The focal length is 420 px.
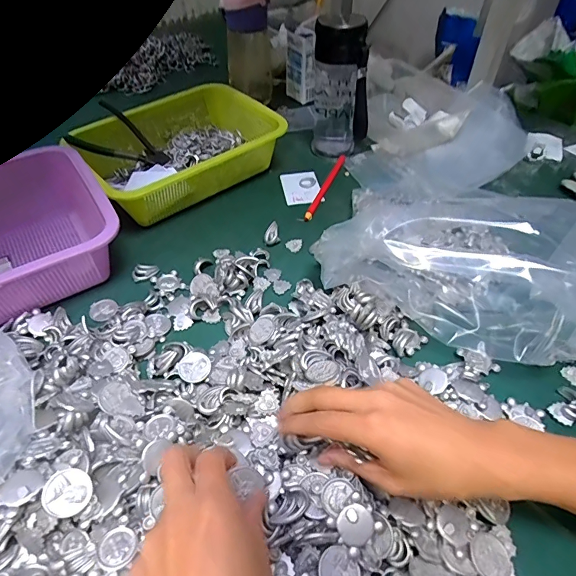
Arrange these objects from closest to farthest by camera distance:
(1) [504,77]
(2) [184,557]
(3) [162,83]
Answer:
(2) [184,557], (3) [162,83], (1) [504,77]

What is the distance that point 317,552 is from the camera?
0.925 feet

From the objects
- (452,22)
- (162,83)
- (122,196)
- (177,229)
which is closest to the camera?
(122,196)

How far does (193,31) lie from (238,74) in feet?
1.278

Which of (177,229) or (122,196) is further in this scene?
(177,229)

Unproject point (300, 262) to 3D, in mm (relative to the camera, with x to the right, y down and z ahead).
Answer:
(14, -30, 501)

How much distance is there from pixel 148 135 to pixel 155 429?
53.0 centimetres

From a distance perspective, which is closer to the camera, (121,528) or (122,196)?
(121,528)

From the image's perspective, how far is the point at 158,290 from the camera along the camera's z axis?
0.470 m

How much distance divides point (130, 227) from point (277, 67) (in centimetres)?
51.7

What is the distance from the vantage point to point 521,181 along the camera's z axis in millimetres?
608

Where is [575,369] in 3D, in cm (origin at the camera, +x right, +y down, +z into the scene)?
(26.5, 7.5, 38.7)

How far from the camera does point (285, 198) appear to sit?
23.34 inches

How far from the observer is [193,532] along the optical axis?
0.203 m

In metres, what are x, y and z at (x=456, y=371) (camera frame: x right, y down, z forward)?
(0.152, 0.075, 0.380)

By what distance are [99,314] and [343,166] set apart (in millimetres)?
409

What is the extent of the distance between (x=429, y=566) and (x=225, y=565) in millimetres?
165

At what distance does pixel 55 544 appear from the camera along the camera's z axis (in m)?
0.292

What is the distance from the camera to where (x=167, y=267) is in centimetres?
49.9

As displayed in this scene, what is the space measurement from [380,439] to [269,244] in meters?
0.316

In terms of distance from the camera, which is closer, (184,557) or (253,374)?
(184,557)

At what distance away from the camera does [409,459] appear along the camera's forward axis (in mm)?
251

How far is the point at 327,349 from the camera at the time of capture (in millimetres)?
399
